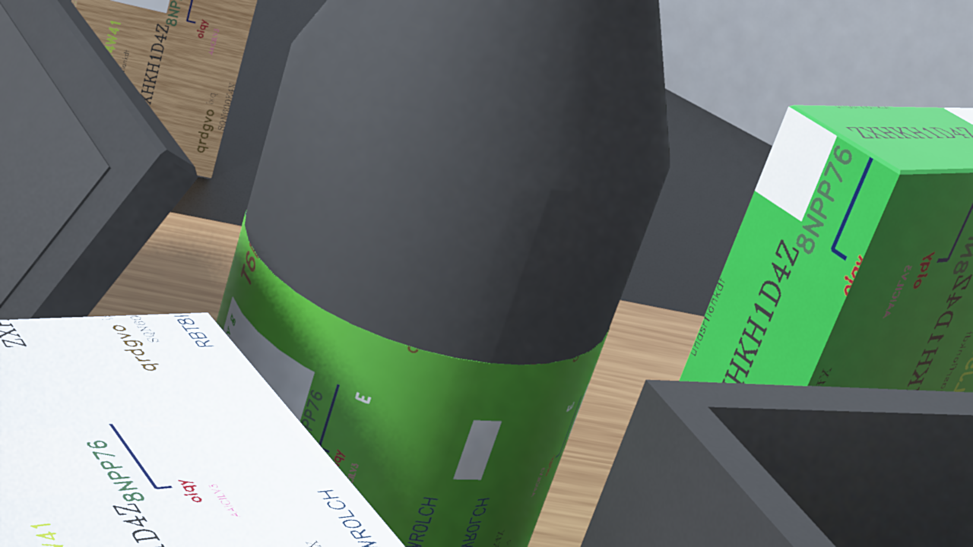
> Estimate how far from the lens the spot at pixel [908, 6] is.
355.9 cm
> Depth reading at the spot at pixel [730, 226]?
326.0 cm
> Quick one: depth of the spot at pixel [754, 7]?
377.6 cm
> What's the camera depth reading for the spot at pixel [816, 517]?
30.6 cm
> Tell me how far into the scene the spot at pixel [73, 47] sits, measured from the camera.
30.1 cm
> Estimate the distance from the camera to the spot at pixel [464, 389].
31.7 cm
